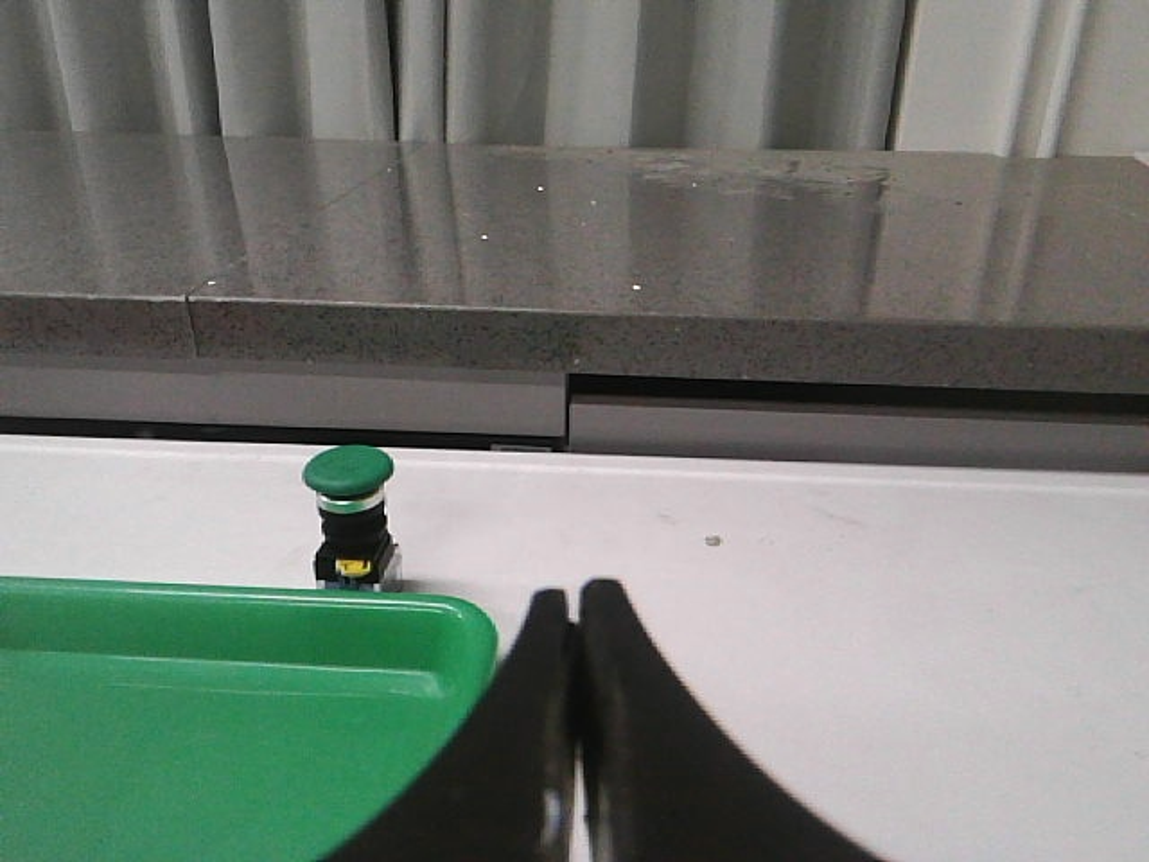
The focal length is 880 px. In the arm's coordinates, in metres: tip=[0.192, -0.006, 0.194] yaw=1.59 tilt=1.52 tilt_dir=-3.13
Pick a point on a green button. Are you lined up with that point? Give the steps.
Green button: at (345, 471)
Where the gripper would land if lowered straight down: below the image
Gap right in the image ≈ -0.098 m
Gap up in the image ≈ 0.246 m
Image right, in the arm's axes = (cos(yaw), sin(yaw)) = (cos(1.59), sin(1.59)) = (-0.019, 1.000)
Image up, in the arm's axes = (-sin(yaw), cos(yaw)) = (-1.000, -0.019)
Move = gap right × image right + gap up × image up = -0.098 × (-0.019, 1.000) + 0.246 × (-1.000, -0.019) = (-0.244, -0.103) m
New position = tip + move = (0.192, -0.006) + (-0.244, -0.103) = (-0.052, -0.109) m
Distance to move = √((-0.244)² + (-0.103)²) = 0.265 m
Lined up (within 0.02 m)? 0.265 ≥ 0.02, so no
